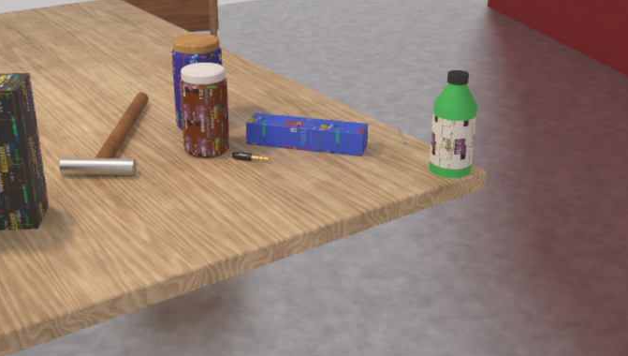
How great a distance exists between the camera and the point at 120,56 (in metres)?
1.734

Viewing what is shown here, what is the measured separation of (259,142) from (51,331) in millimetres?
520

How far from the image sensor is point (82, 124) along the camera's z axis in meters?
1.370

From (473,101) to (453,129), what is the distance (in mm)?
49

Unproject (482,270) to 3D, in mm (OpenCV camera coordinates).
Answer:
(567, 310, 2701)

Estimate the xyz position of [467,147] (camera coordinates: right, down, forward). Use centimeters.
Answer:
(22.5, -4.5, 117.2)

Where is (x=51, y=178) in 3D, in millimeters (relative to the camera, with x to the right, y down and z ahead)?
(-392, 1, 1171)

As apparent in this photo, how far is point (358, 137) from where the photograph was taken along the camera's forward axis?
1241mm

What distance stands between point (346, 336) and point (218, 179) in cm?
129.4

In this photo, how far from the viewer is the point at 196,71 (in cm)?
119.9

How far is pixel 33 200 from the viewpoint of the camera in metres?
1.014

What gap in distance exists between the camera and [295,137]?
1.268 meters

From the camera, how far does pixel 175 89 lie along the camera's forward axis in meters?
1.319

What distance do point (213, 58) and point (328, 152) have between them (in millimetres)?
244

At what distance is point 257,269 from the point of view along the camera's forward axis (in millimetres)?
2685

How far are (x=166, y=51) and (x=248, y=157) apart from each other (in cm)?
64.8

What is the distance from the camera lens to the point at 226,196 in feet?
3.691
